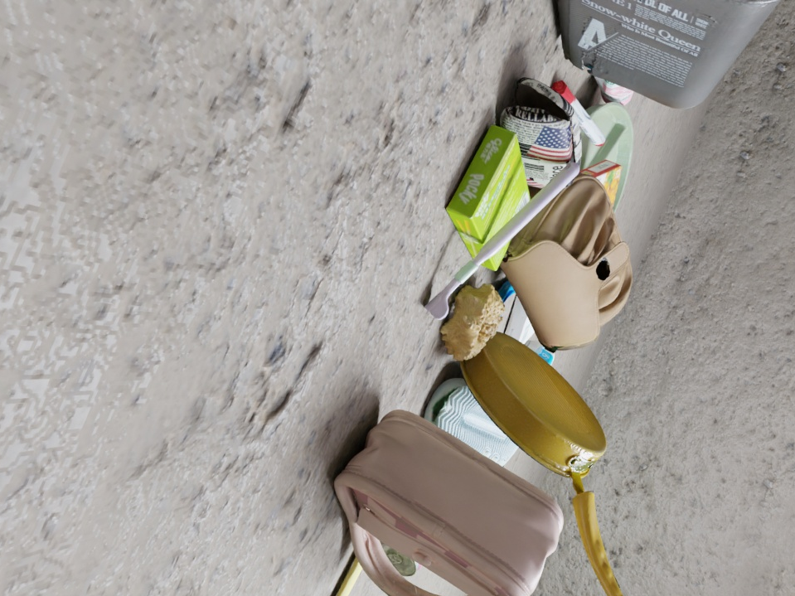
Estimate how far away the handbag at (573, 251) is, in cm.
84.9
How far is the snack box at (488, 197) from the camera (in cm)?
70.2
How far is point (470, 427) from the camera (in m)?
0.895
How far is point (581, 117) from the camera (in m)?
0.822
